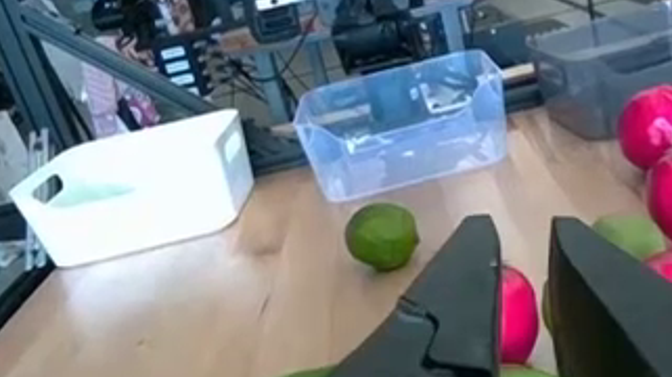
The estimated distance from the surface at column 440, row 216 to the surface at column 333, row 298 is 12.2 centimeters.
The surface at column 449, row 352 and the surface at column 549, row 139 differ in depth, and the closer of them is the surface at column 449, row 352.
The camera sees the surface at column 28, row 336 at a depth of 57.9 centimeters.
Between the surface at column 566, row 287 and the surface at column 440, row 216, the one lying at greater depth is the surface at column 440, row 216.
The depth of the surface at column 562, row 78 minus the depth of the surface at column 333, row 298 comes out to 13.5 centimeters.
